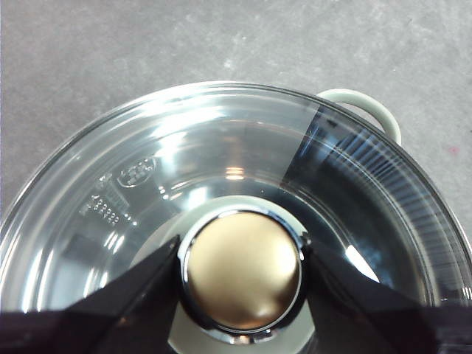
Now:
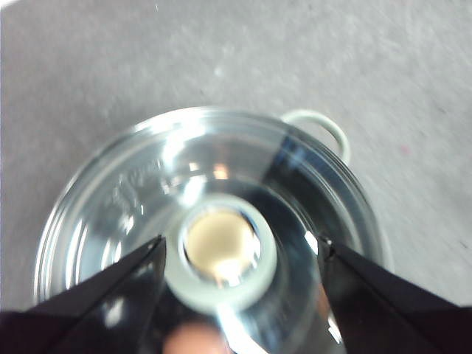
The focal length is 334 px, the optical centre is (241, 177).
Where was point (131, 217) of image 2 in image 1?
[119, 231]
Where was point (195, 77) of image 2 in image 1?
[202, 70]
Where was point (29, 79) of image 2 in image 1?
[12, 75]
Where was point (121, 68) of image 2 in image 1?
[117, 61]
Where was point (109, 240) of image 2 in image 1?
[88, 263]
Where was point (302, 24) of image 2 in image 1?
[322, 11]
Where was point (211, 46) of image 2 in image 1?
[219, 37]
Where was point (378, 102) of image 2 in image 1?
[416, 94]
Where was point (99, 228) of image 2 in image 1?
[76, 246]
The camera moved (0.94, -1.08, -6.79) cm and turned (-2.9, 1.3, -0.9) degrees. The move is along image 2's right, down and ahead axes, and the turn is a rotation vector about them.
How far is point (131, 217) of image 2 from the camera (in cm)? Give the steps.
Match in image 1: (119, 231)
Lens distortion: small
Corrected for the turn = (119, 231) rotated by (2.9, -1.3, 0.9) degrees = (110, 212)
Parallax in x = 110 - 131 = -21 px
Pixels from centre = 110 - 241 = -131 px
Depth = (focal length * move right - pixels from centre * move ahead) / parallax = (334 * 0.94 - (-131) * (-6.79)) / (-21) = (313.96 - 889.49) / (-21) = -575.53 / (-21) = 27.4 cm
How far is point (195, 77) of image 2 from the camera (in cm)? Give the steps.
Match in image 1: (202, 70)
Lens distortion: small
Corrected for the turn = (202, 70) rotated by (2.9, -1.3, 0.9) degrees = (195, 50)
Parallax in y = 50 - 77 = -27 px
Pixels from centre = 50 - 177 = -127 px
Depth = (focal length * move down - pixels from centre * move ahead) / parallax = (334 * (-1.08) - (-127) * (-6.79)) / (-27) = (-360.72 - 862.33) / (-27) = -1223.05 / (-27) = 45.3 cm
